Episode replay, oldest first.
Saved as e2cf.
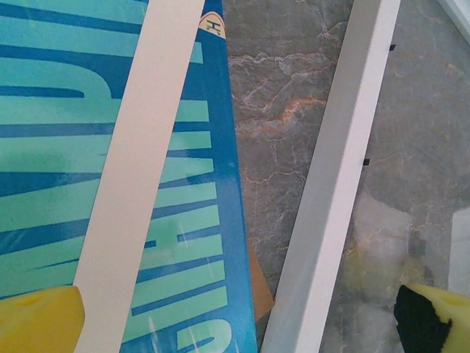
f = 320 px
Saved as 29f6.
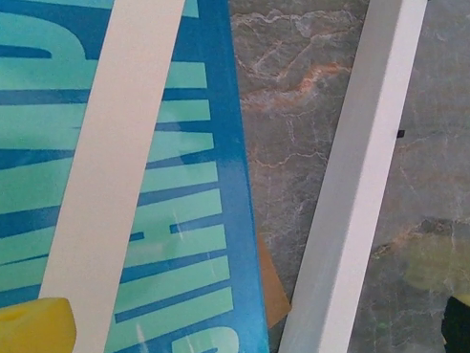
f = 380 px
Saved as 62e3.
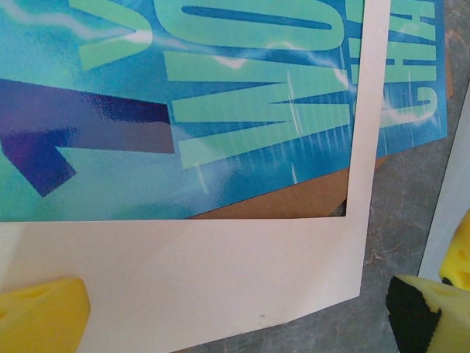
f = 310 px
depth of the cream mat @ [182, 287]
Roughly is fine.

About 115 mm from the camera.

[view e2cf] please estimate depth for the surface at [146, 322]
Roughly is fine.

Approximately 142 mm.

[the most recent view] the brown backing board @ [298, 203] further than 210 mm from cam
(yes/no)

no

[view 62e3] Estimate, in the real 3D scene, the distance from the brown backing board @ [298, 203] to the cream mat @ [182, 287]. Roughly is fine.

I get 68 mm.

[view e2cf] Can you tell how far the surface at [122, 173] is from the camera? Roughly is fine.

Roughly 138 mm.

